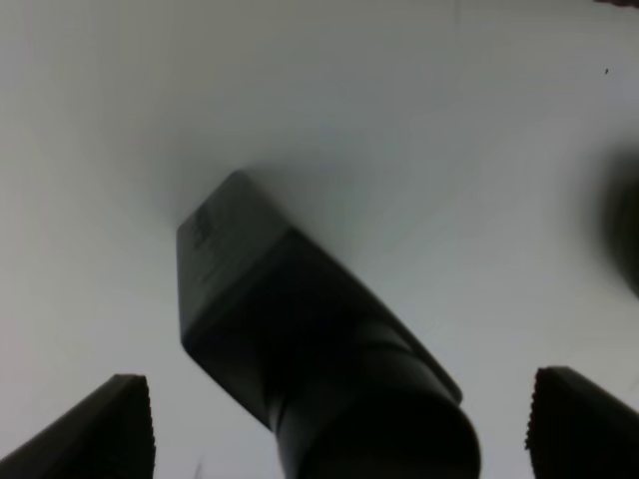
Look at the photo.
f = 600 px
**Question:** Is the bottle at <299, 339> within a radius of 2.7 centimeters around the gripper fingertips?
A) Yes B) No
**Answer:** A)

